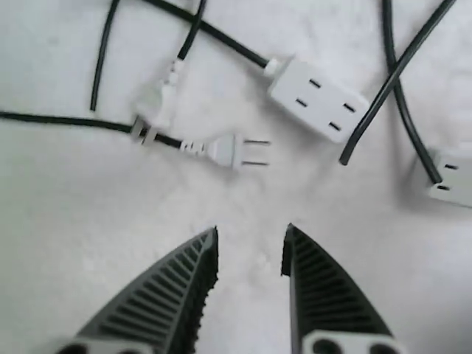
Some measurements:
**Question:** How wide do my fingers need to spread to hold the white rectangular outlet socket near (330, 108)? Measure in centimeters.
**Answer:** 2.5 cm

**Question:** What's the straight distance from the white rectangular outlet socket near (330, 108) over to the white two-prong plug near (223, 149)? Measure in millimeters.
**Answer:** 58 mm

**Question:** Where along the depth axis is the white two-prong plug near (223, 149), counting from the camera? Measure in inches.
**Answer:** 7.1 in

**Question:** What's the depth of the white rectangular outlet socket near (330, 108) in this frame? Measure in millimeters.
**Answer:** 165 mm

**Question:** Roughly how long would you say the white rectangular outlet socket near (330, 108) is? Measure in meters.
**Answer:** 0.047 m

